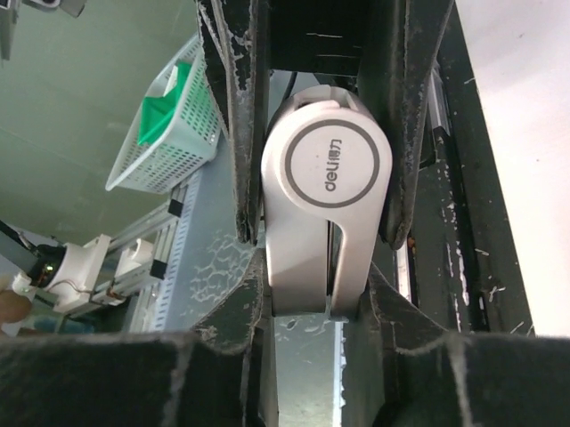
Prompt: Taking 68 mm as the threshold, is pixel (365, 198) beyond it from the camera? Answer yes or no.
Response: yes

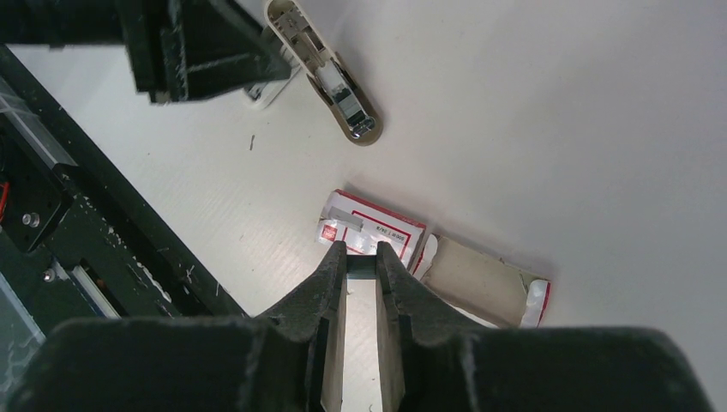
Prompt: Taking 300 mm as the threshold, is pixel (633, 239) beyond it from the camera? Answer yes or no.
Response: no

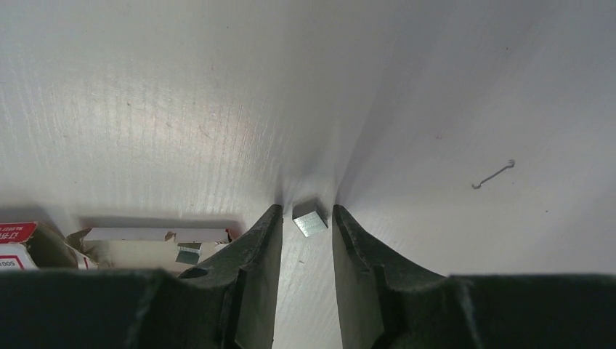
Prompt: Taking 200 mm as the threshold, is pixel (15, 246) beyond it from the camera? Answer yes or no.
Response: no

